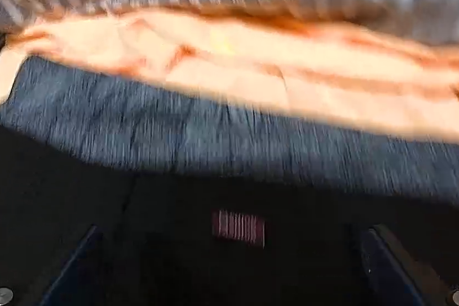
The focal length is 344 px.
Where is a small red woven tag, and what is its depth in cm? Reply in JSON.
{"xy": [238, 228], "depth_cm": 12.5}
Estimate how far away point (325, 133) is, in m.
0.140
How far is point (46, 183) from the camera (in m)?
0.133
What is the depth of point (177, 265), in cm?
11.7
